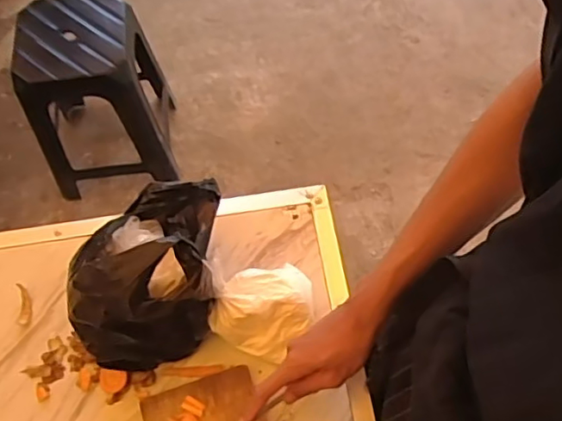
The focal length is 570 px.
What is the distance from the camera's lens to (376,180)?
64.33 inches

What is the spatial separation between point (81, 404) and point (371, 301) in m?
0.374

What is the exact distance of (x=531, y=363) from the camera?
31.6 cm

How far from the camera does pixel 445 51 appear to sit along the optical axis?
5.999ft

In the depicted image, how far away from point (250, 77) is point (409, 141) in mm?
535

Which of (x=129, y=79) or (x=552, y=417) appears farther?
(x=129, y=79)

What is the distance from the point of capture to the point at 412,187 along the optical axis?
5.282ft

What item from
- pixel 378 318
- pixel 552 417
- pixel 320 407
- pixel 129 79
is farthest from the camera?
pixel 129 79

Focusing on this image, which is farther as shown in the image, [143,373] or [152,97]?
[152,97]

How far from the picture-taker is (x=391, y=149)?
167.9 cm

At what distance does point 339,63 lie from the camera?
5.986ft

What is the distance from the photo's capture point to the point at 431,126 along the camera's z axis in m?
1.708

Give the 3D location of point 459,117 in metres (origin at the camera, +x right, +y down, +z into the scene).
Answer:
(0.526, -0.273, 1.718)

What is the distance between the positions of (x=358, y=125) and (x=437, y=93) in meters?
0.266

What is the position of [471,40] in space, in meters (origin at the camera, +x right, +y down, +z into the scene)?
(0.591, -0.527, 1.832)

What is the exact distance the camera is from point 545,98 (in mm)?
348

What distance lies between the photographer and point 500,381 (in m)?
0.334

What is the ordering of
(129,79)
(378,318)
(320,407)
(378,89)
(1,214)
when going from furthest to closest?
(378,89), (1,214), (129,79), (320,407), (378,318)

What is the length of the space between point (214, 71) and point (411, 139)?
65.4 cm

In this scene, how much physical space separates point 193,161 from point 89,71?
455 mm

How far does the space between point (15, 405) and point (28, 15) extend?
101.6 cm

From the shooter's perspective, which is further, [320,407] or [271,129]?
[271,129]

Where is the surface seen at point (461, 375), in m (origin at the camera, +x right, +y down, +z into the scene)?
(0.129, 0.118, 0.406)
